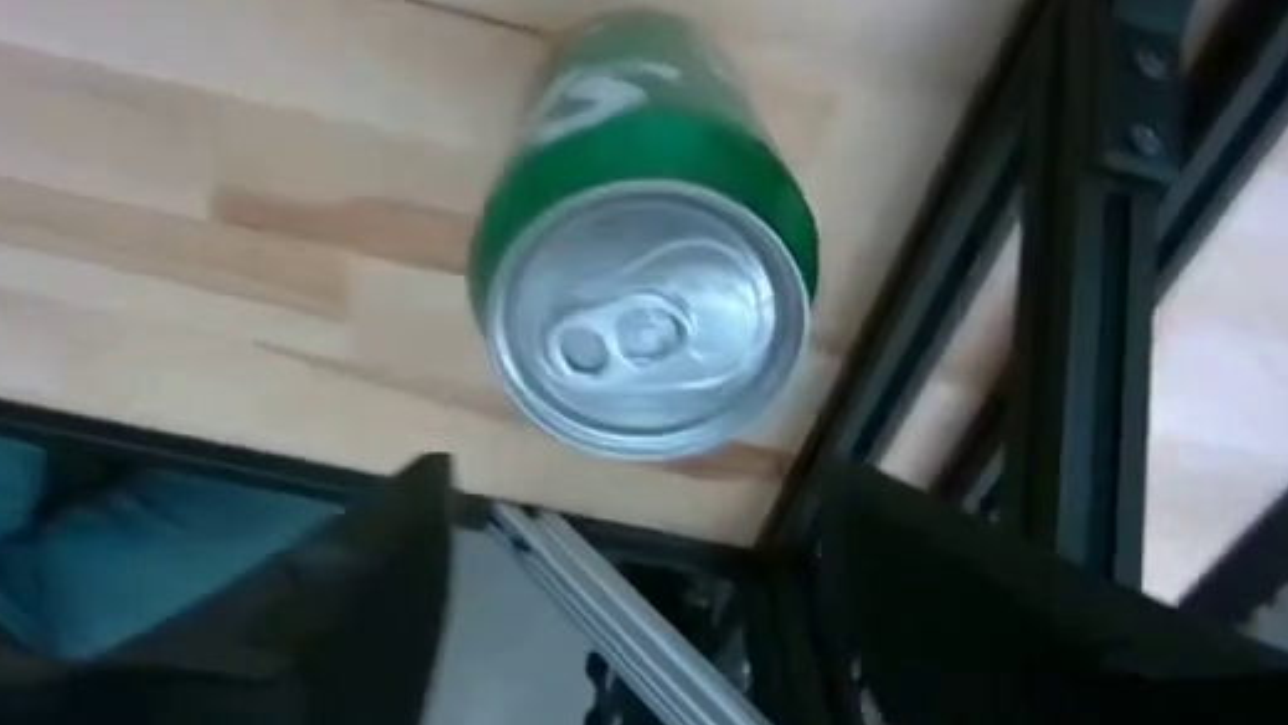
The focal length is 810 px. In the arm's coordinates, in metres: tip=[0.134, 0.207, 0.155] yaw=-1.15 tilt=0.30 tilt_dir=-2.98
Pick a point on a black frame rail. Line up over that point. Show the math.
Black frame rail: pixel (1031, 242)
Where the gripper would land: (654, 348)
Error right in the picture ≈ 0.089 m
Error up in the picture ≈ -0.010 m, after correcting for the viewing angle (in raw pixels, the point is above the landing spot)
Picture right, in the arm's axes = (cos(yaw), sin(yaw)) = (cos(-1.15), sin(-1.15)) = (0.408, -0.913)
Picture up, in the arm's axes = (-sin(yaw), cos(yaw)) = (0.913, 0.408)
Move = error right × picture right + error up × picture up = 0.089 × (0.408, -0.913) + (-0.010) × (0.913, 0.408) = (0.027, -0.085) m
Goal = tip + move = (0.134, 0.207) + (0.027, -0.085) = (0.161, 0.122) m
Length of the move = √(0.027² + (-0.085)²) = 0.089 m
Lined up before the move (within 0.02 m)? 0.089 ≥ 0.02, so no
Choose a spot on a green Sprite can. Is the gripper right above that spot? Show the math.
Green Sprite can: pixel (644, 291)
Where the gripper would land: (654, 348)
Error right in the picture ≈ -0.002 m
Error up in the picture ≈ 0.011 m
Picture right, in the arm's axes = (cos(yaw), sin(yaw)) = (cos(-1.15), sin(-1.15)) = (0.408, -0.913)
Picture up, in the arm's axes = (-sin(yaw), cos(yaw)) = (0.913, 0.408)
Move = error right × picture right + error up × picture up = -0.002 × (0.408, -0.913) + 0.011 × (0.913, 0.408) = (0.009, 0.006) m
Goal = tip + move = (0.134, 0.207) + (0.009, 0.006) = (0.143, 0.213) m
Length of the move = √(0.009² + 0.006²) = 0.011 m
Lined up (within 0.02 m)? 0.011 < 0.02, so yes
